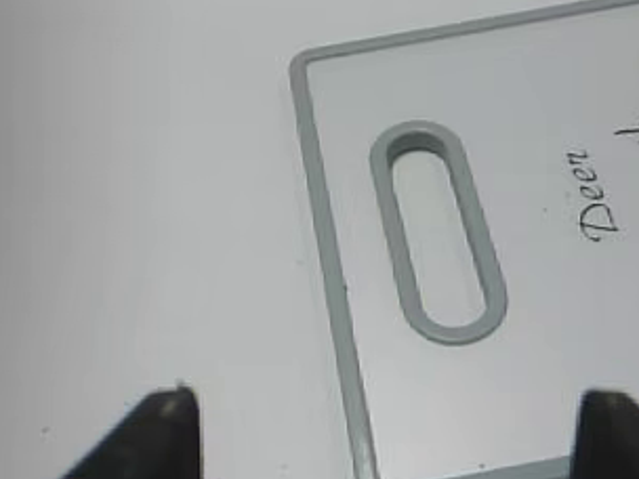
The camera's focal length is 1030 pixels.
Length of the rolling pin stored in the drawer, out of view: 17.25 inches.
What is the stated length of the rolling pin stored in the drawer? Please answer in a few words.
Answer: 17.25 inches.
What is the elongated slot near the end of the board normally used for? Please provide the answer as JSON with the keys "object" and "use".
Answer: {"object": "elongated slot", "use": "gripping and carrying the board"}
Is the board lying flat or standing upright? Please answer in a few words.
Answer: Lying flat.
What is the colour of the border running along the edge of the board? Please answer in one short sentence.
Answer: The border is grey.
Which is at less depth: pixel (x=497, y=423) or pixel (x=562, y=200)?
Answer: pixel (x=497, y=423)
How far off is the board @ (x=570, y=353) from pixel (x=246, y=217)?
Answer: 14.3 cm
